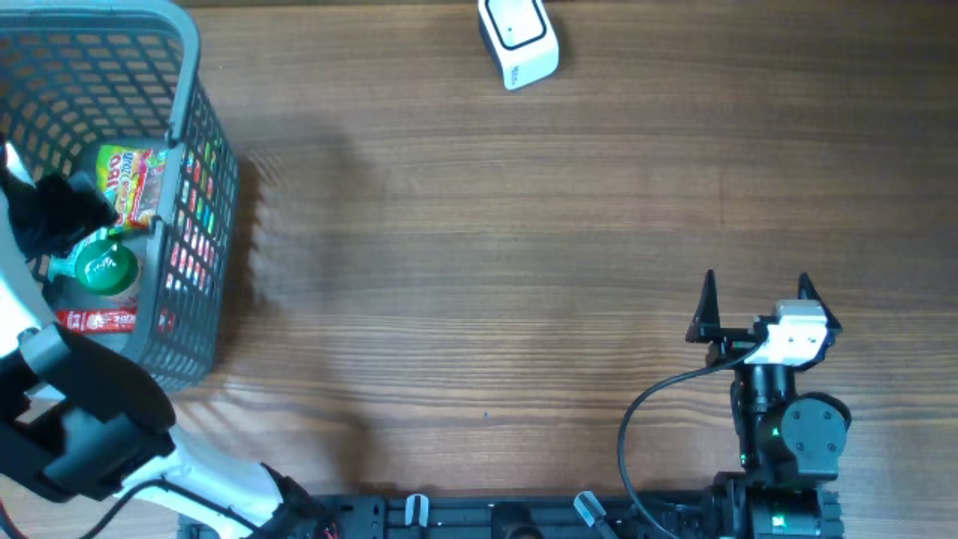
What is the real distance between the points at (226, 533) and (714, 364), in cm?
51.8
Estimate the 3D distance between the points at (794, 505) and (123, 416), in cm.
57.5
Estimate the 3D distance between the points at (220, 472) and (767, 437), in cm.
48.9
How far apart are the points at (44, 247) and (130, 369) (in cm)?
27.3
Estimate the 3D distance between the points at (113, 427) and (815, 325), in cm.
64.3
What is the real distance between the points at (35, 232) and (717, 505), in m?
0.724
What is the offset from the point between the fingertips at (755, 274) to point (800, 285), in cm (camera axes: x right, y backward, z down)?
4.7, 0.4, 1.1
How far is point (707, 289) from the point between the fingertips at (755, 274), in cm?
6.4
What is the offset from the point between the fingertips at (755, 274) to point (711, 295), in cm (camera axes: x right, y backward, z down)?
-5.6, 2.7, 2.2
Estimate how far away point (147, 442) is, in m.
0.492
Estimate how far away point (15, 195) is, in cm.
60.6
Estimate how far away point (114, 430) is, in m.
0.474
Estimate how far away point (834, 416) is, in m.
0.590
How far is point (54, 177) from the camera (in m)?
0.698
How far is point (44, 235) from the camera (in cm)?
66.9
